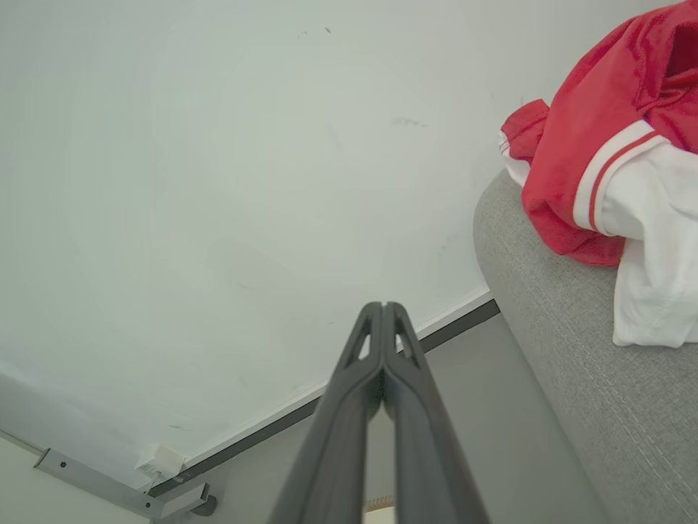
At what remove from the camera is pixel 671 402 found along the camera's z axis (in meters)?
0.151

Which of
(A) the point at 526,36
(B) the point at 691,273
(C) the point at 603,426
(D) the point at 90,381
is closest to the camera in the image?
(B) the point at 691,273

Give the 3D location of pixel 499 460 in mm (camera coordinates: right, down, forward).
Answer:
(231, 309, 502)

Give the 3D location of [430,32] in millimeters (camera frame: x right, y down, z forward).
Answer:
(112, -319, 500)

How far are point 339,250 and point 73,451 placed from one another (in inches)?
39.24

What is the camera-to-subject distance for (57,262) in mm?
704

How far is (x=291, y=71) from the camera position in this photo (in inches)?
21.04

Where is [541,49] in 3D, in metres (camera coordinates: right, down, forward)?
(0.275, -0.309, 0.498)

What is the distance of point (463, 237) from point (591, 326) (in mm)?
443

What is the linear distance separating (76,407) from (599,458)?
44.68 inches

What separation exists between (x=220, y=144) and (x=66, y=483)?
2.731 ft

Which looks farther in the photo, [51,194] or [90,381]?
[90,381]

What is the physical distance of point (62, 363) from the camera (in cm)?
83.0

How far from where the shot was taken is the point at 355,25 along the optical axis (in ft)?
1.650

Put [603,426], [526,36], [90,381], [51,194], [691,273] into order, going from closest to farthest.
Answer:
[691,273]
[603,426]
[526,36]
[51,194]
[90,381]

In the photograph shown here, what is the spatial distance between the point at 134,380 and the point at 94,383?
0.101 metres

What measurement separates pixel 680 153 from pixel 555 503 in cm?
46.3

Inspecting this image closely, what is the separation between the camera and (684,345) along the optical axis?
0.157 metres

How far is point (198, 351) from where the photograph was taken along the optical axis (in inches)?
31.50

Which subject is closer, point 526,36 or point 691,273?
point 691,273

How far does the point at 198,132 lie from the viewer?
0.582m

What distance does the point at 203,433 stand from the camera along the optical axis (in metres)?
0.941

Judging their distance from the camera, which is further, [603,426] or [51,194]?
[51,194]
